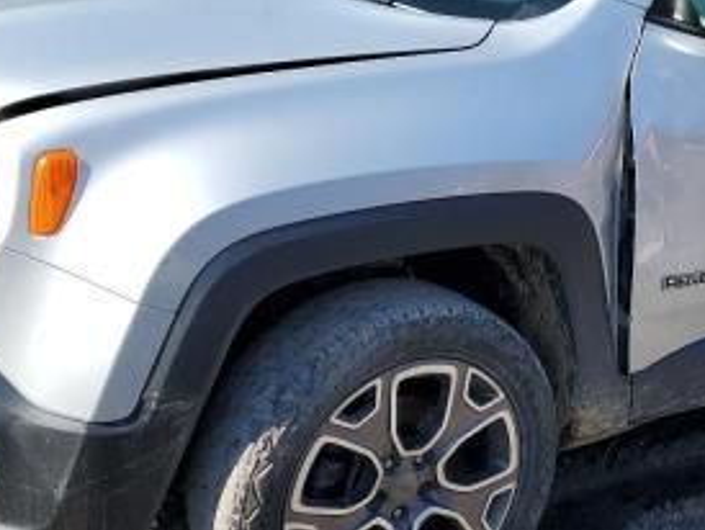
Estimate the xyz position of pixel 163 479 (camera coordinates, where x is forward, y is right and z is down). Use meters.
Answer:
(2.71, -0.35, 0.40)

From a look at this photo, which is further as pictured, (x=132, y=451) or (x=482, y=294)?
(x=482, y=294)

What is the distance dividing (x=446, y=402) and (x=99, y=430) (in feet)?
2.46

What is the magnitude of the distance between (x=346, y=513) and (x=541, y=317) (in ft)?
1.99

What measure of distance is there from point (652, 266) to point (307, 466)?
89cm

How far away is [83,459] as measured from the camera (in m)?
2.61

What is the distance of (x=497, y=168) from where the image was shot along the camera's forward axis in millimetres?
2851

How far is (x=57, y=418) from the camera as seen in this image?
2.60 metres

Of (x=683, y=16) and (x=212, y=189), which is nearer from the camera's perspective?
(x=212, y=189)

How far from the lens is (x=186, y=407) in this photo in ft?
8.73

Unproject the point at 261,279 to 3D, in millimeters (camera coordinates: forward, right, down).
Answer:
(2653, -166, 25)

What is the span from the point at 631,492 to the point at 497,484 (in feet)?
2.70

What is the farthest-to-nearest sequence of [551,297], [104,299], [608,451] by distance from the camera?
[608,451], [551,297], [104,299]

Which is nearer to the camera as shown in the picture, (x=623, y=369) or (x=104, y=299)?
(x=104, y=299)

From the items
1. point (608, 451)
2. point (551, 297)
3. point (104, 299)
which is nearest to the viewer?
point (104, 299)

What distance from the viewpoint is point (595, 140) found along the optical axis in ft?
9.72

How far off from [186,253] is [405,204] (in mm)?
450

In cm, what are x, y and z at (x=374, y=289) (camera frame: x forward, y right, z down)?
(290, 5, 5)

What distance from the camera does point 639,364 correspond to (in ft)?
10.5

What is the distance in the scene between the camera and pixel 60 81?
2.70m

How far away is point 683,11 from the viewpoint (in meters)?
3.11

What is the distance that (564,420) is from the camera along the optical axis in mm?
3206

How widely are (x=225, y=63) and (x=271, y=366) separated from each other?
0.60 m
